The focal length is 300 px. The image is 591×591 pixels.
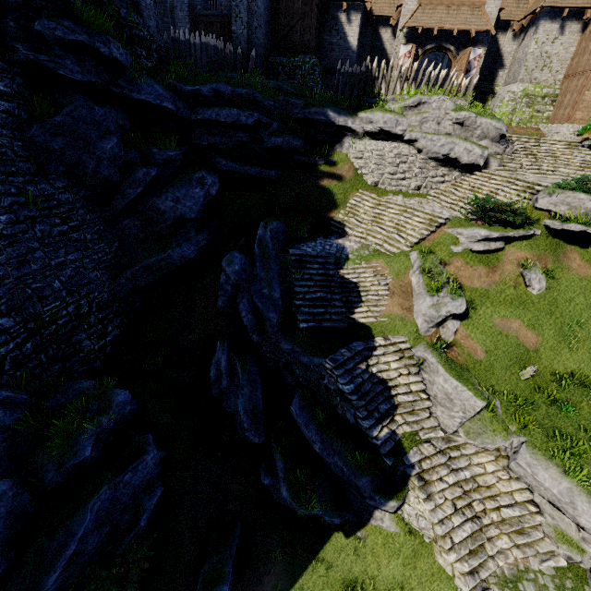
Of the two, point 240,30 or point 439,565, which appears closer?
point 439,565

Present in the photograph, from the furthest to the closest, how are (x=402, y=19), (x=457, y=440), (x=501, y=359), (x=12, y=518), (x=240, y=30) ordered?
1. (x=402, y=19)
2. (x=240, y=30)
3. (x=501, y=359)
4. (x=457, y=440)
5. (x=12, y=518)

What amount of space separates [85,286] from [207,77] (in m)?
10.8

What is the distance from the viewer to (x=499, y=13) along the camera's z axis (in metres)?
20.7

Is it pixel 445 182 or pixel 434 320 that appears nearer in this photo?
pixel 434 320

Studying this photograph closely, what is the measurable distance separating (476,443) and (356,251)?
370 inches

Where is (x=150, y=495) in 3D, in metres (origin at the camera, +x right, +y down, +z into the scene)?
(-4.80, 6.63, 9.80)

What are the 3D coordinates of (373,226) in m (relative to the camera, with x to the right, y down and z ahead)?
(4.31, -3.80, 16.31)

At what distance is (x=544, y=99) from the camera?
21.5 metres

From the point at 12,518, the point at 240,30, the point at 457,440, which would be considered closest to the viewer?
the point at 12,518

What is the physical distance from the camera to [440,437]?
36.0 ft

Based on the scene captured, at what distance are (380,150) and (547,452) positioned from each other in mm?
16507

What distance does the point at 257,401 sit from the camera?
42.0ft

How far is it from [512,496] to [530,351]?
18.3 feet

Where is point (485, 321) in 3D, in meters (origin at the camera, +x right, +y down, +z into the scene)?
(8.20, 1.14, 12.77)

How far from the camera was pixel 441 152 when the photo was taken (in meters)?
17.4

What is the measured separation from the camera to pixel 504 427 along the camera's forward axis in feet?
34.5

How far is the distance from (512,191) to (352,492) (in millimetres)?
15820

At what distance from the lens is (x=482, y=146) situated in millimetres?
17281

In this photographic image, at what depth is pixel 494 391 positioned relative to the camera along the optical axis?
11.5m

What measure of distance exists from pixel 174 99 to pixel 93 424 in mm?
12971

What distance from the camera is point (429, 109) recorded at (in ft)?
56.6

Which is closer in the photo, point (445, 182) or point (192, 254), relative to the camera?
point (192, 254)
